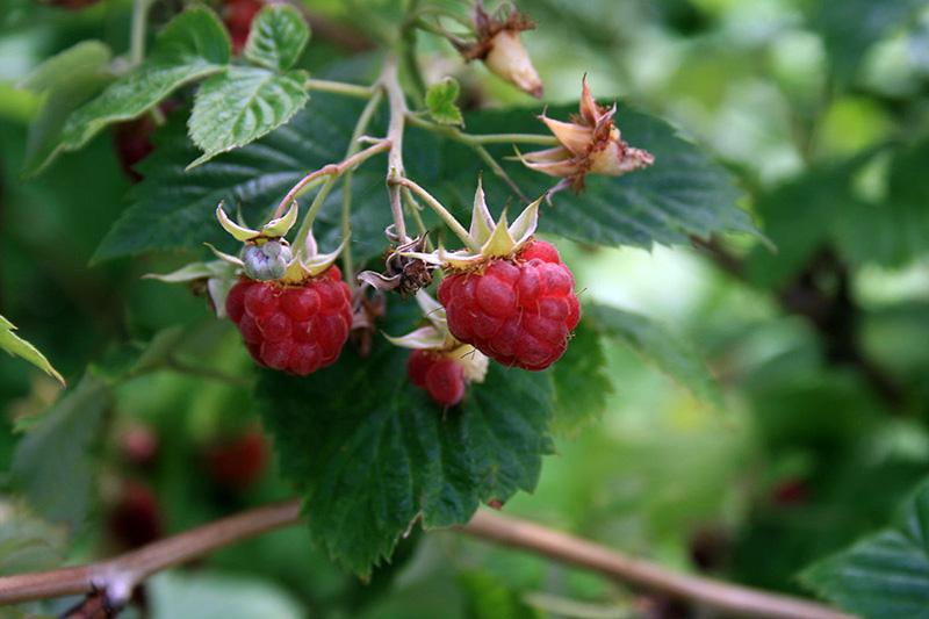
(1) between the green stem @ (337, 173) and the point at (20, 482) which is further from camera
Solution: the point at (20, 482)
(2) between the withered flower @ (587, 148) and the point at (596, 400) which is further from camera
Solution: the point at (596, 400)
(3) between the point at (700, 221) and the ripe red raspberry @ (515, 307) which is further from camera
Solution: the point at (700, 221)
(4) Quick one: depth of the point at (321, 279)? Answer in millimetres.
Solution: 163 mm
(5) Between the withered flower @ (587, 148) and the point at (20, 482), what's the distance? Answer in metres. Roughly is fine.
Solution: 0.11 m
